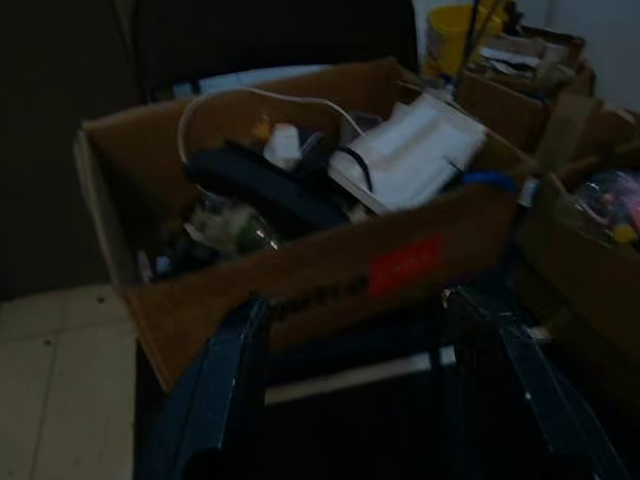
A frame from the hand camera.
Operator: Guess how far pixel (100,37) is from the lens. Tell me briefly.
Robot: The depth of pixel (100,37) is 32.1 in.
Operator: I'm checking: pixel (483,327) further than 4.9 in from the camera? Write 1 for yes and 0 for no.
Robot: 0
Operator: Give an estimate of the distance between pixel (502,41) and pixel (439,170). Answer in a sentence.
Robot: The vector from pixel (502,41) to pixel (439,170) has a length of 34.9 in.
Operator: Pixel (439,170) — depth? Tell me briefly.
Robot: Looking through the camera, pixel (439,170) is about 21.2 in away.
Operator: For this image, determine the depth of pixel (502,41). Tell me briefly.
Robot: The camera sees pixel (502,41) at a depth of 48.5 in.
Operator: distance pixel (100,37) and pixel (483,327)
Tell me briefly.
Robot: Between pixel (100,37) and pixel (483,327), the distance is 35.5 in.
